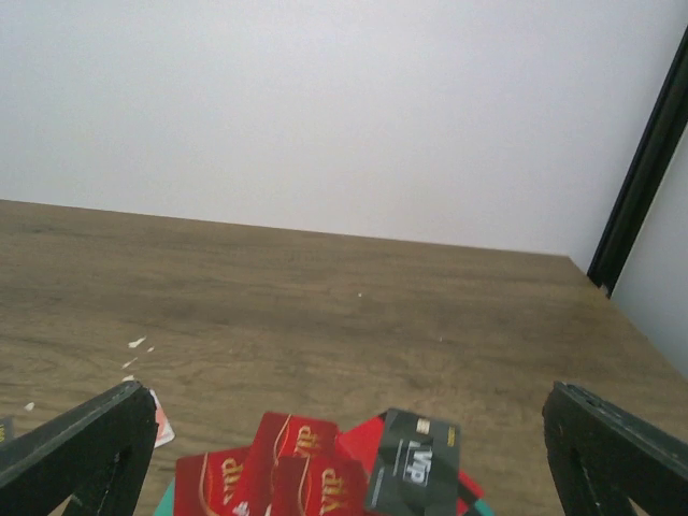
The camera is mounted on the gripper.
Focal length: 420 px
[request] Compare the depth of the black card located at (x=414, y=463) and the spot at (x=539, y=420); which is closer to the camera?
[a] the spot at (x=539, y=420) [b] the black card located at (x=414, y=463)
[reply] b
